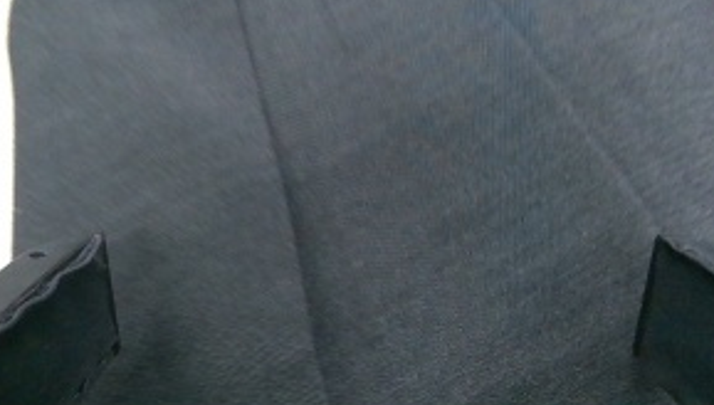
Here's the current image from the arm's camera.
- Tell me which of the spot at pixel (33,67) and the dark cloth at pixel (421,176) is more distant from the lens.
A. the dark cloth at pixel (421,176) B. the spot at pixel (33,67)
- B
